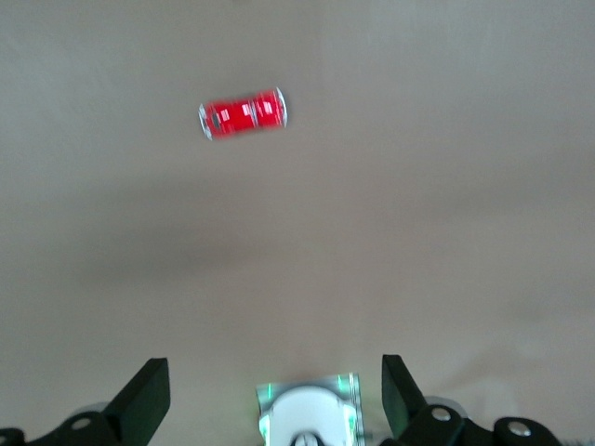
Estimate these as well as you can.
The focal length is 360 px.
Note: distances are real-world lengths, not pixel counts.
<question>What is the Euclidean distance between the spot at (429, 318) and the spot at (19, 50)?</question>
<answer>~0.728 m.</answer>
<question>Measure how far the spot at (163, 411) and the spot at (404, 32) are from each other.</question>
<answer>~0.506 m.</answer>
<question>What depth does the camera see the spot at (19, 50) at?</question>
<answer>~0.461 m.</answer>
<question>Distance of the spot at (327, 36) relative to the spot at (284, 79)?</question>
<answer>~0.077 m.</answer>
